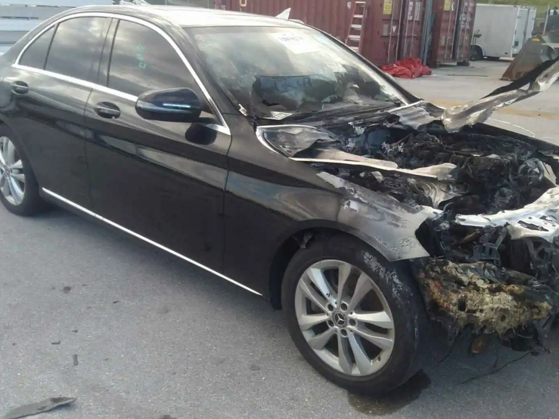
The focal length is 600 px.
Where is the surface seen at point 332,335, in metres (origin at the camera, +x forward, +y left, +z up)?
(3.02, -0.27, -0.64)

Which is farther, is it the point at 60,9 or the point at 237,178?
the point at 60,9

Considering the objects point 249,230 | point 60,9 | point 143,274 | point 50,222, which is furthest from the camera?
point 60,9

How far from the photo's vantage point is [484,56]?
2609 cm

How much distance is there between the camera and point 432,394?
2.93 metres

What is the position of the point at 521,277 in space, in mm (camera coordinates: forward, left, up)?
(2534, -1042, -292)

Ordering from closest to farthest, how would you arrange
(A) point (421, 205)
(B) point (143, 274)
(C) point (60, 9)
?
1. (A) point (421, 205)
2. (B) point (143, 274)
3. (C) point (60, 9)

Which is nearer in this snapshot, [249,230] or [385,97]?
[249,230]

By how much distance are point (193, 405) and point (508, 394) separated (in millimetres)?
1541

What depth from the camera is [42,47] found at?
475 cm

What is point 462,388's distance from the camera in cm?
298

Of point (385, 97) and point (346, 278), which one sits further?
point (385, 97)

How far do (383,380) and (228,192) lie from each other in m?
1.26

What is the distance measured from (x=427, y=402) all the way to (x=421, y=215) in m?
0.95

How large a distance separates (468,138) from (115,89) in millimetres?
2323

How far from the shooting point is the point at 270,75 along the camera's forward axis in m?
3.71

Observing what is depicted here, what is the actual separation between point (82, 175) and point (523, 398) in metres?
3.11

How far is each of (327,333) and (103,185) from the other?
6.39ft

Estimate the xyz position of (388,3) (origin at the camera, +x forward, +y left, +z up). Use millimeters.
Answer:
(17278, -3163, 5976)

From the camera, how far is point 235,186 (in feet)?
10.5

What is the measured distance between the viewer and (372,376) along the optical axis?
2808 mm

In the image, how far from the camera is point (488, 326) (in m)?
2.49

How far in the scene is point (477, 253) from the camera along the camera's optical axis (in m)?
2.61
